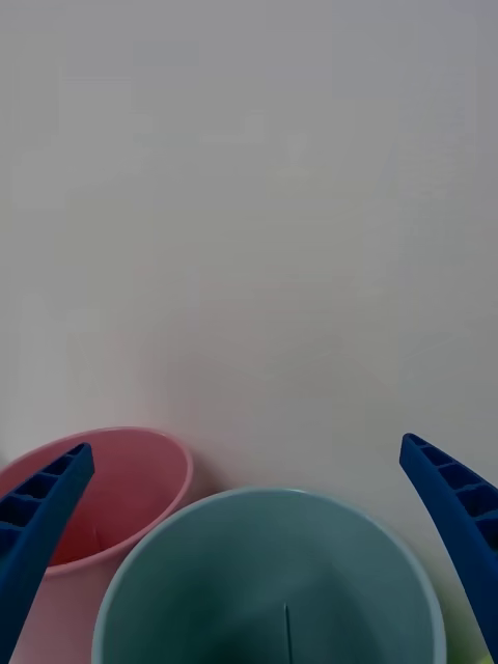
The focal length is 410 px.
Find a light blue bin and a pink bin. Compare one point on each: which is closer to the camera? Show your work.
Light blue bin: at (246, 575), depth ≈ 27.9 cm
Pink bin: at (134, 482), depth ≈ 38.0 cm
Depths: 27.9 < 38.0
Closer: light blue bin
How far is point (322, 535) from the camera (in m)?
0.268
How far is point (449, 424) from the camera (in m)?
0.219
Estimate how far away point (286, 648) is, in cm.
26.9
